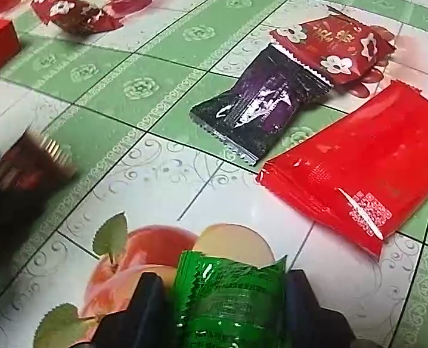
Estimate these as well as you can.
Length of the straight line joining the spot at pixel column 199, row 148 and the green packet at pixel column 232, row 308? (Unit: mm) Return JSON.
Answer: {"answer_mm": 90}
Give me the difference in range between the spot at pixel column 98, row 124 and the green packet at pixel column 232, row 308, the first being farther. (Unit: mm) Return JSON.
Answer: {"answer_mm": 91}
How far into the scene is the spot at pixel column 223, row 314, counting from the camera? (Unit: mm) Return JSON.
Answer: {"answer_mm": 102}
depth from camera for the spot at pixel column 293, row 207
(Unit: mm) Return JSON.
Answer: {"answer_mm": 149}
